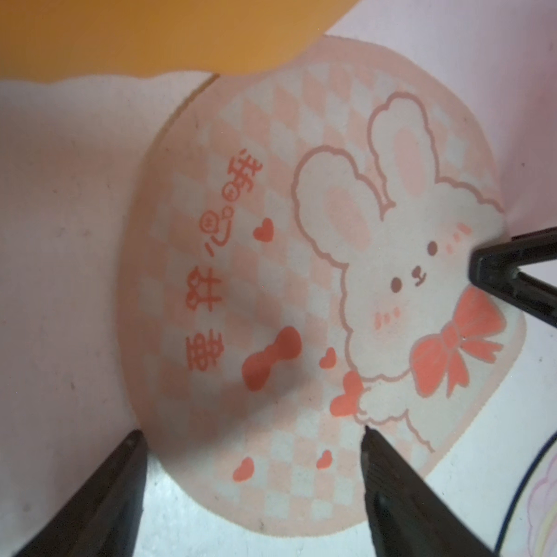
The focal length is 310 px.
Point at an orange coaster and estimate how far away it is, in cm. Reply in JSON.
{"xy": [306, 321], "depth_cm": 11.4}
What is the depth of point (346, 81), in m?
0.11
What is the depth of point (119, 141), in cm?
8.8
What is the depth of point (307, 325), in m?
0.11
